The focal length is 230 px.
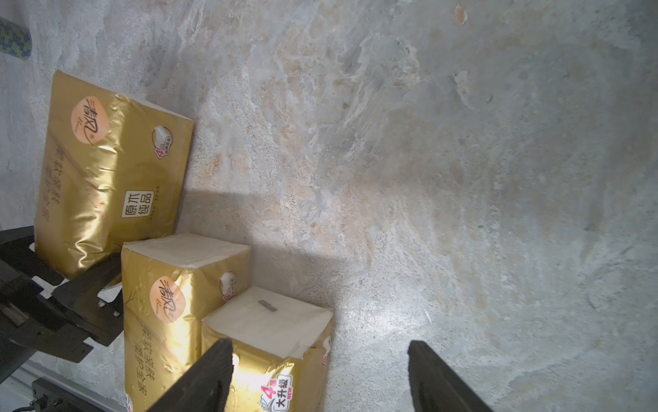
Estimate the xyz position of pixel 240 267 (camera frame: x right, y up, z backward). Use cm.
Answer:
(-7.0, -4.1, -20.8)

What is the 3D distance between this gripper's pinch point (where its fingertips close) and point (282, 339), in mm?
74

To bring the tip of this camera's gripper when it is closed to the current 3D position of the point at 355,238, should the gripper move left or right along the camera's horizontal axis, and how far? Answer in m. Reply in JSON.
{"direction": "right", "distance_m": 0.030}

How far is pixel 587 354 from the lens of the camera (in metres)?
0.146

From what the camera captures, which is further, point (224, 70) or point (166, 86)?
point (166, 86)

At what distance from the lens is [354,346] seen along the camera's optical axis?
201 mm

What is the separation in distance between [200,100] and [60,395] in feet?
1.670

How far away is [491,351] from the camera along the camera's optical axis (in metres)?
0.165

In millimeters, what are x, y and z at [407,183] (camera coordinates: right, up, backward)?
(67, 24, -173)

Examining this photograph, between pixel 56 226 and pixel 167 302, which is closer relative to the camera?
pixel 167 302

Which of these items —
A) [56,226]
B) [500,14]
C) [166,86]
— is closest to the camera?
[500,14]

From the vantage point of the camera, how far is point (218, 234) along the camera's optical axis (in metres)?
0.241

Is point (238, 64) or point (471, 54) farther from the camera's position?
point (238, 64)

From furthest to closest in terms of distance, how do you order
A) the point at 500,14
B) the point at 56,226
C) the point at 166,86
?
1. the point at 166,86
2. the point at 56,226
3. the point at 500,14

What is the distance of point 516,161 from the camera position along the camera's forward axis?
0.488ft

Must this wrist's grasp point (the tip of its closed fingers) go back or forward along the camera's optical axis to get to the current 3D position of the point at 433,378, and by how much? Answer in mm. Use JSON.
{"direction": "back", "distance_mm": 22}

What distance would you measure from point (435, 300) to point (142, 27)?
381 millimetres

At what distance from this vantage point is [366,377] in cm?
20.0

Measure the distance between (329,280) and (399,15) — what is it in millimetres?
195

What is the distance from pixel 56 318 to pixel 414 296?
0.290 meters

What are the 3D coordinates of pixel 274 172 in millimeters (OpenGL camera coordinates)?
(-40, 38, -210)

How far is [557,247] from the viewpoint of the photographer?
0.146m

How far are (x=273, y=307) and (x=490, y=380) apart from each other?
0.170 m

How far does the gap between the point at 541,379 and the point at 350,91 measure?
0.233m

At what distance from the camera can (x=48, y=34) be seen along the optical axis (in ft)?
1.008

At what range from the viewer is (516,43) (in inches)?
5.63

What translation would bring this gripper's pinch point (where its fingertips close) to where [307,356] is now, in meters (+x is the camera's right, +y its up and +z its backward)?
(-0.008, -0.033, -0.054)
